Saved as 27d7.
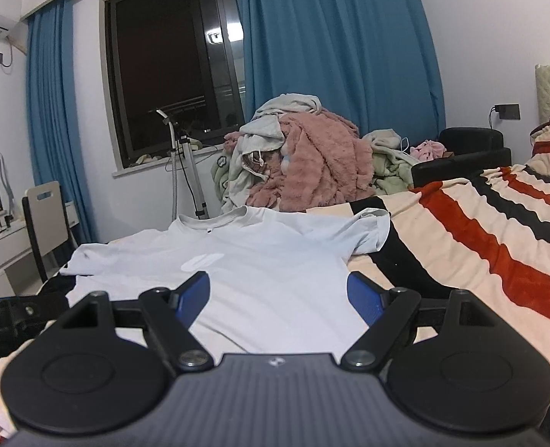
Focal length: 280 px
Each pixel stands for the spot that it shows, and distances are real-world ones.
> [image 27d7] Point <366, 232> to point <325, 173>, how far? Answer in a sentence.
They're about 68.0 centimetres apart.
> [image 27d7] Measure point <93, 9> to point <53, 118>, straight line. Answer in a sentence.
It comes to 90.0 centimetres.
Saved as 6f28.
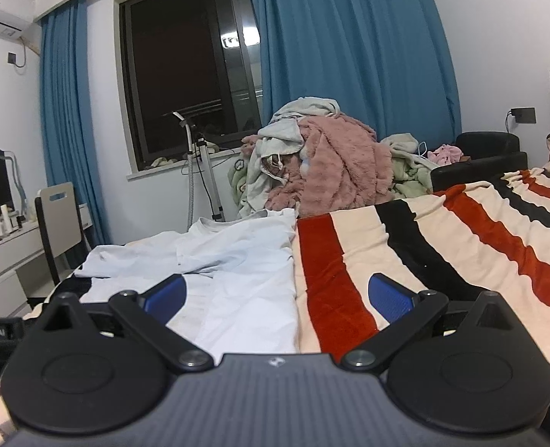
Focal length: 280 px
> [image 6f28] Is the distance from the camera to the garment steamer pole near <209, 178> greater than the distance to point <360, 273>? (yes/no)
yes
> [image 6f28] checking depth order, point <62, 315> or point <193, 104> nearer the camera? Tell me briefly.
Point <62, 315>, it seems.
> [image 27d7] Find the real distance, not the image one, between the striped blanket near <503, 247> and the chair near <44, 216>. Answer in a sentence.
My estimate is 176.3 centimetres.
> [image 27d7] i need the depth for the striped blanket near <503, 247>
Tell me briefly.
Around 40.9 centimetres.
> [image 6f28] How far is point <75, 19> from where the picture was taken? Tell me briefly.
About 132.2 centimetres from the camera.
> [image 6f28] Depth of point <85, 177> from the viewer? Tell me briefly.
Estimated at 164.2 centimetres.
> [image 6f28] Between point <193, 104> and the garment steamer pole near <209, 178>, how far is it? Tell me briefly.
Around 67.1 centimetres.
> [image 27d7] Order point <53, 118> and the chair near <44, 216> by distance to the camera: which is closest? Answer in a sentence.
The nearer one is the chair near <44, 216>.
